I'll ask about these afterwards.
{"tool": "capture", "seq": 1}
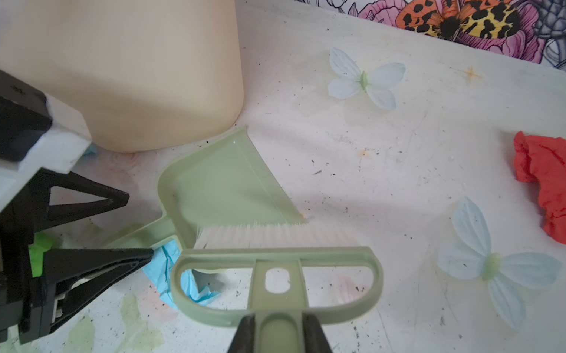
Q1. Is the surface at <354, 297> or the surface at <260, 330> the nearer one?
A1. the surface at <260, 330>

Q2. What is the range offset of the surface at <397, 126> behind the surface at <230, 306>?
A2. 86 millimeters

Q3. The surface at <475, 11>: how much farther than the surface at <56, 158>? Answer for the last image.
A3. 215 millimeters

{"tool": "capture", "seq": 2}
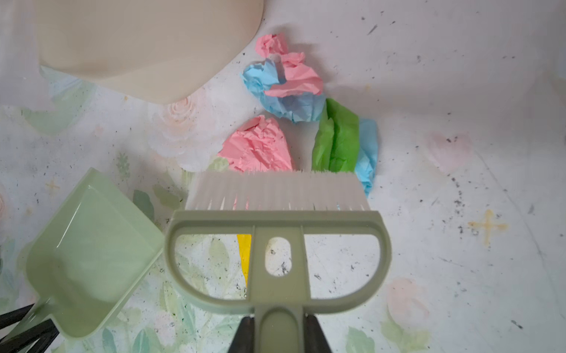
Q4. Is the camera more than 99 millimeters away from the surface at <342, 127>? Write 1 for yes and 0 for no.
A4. 1

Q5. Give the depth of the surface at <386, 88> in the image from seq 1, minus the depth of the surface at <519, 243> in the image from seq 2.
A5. 134 millimeters

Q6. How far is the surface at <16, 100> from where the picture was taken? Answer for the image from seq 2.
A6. 153 millimeters

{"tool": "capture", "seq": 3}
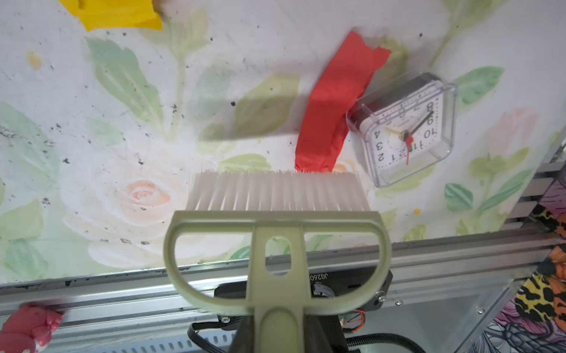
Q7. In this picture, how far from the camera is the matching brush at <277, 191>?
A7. 145 millimeters

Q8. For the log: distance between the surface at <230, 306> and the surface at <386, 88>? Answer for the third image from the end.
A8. 305 millimeters

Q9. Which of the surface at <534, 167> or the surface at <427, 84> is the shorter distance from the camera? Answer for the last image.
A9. the surface at <427, 84>

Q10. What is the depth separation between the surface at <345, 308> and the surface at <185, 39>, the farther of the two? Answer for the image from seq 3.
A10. 47 millimeters

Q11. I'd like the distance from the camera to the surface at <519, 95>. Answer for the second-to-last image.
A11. 204 millimeters

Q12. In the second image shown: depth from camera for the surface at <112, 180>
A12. 327 millimeters

